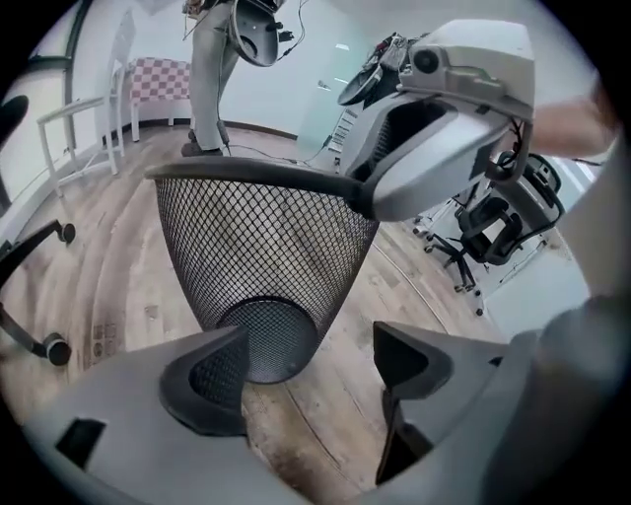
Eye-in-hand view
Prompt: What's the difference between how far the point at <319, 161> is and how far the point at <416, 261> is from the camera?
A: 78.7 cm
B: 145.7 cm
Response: A

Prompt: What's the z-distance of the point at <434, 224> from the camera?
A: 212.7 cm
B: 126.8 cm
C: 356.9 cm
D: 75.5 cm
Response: B

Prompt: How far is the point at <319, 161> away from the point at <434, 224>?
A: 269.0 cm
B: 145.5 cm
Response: B

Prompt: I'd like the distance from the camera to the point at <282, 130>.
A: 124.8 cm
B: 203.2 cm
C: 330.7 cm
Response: B

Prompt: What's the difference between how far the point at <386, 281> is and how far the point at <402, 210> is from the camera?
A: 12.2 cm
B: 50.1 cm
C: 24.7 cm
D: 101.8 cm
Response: B

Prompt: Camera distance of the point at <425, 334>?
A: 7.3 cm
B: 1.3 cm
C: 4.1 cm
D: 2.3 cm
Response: C

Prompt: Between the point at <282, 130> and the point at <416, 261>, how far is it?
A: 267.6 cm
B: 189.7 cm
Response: A

